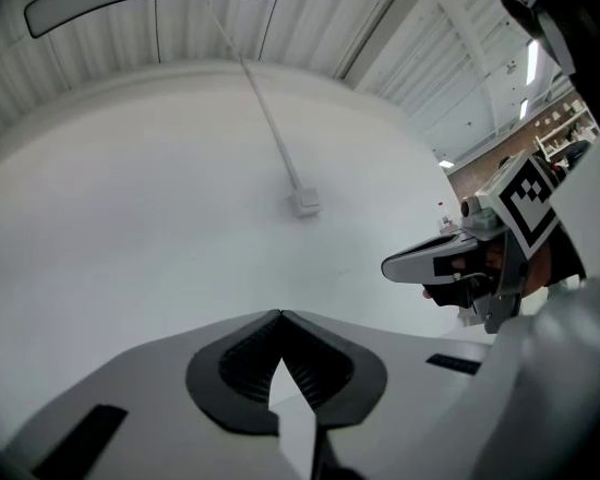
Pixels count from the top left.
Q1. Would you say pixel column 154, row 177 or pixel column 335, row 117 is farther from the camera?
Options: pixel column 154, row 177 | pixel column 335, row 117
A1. pixel column 335, row 117

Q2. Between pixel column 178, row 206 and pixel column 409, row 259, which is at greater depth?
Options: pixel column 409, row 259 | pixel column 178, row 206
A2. pixel column 178, row 206

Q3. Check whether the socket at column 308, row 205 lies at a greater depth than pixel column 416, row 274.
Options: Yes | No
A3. Yes

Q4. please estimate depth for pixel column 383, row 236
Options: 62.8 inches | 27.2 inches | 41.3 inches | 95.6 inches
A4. 27.2 inches

